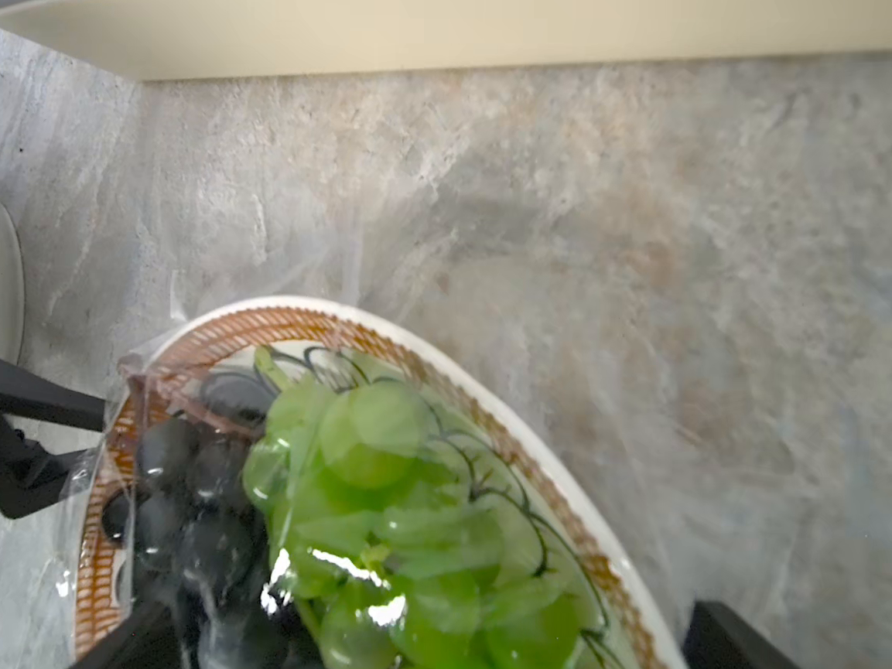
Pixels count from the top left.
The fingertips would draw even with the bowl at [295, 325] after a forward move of 0.045 m.
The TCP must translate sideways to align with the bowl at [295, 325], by 0.035 m left.
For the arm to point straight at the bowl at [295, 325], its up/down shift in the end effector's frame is 0.036 m up.
